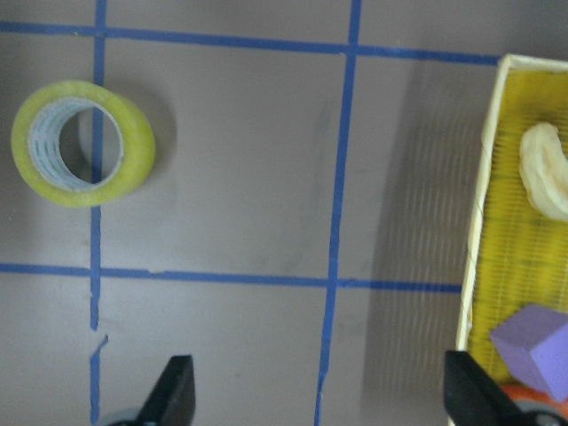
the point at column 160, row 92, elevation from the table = 0 cm.
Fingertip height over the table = 27 cm.
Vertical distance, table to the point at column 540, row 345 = 7 cm.
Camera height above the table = 42 cm.
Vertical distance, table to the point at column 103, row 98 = 5 cm.
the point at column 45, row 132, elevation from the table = 3 cm.
